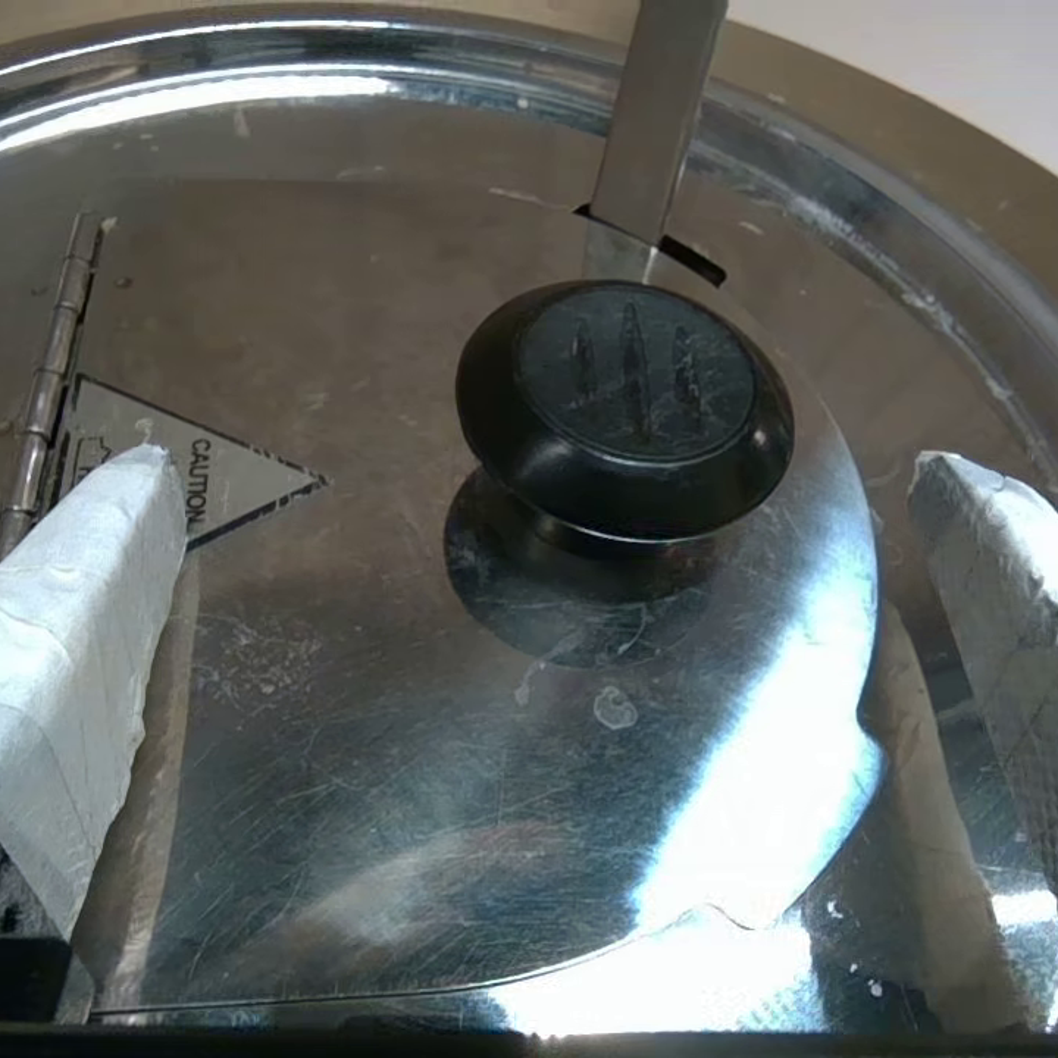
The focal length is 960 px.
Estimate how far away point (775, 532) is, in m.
0.151
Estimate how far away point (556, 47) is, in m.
0.203
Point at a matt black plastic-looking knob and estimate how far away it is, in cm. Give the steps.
Pixel: (620, 398)
Opposite edges: (459, 413), (789, 413)
Span in the image = 789 - 459 = 330 px
True span ~ 4.5 cm
Depth = focal length * true span / span in the image = 960 * 4.5 / 330 = 13.1 cm
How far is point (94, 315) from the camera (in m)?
0.168
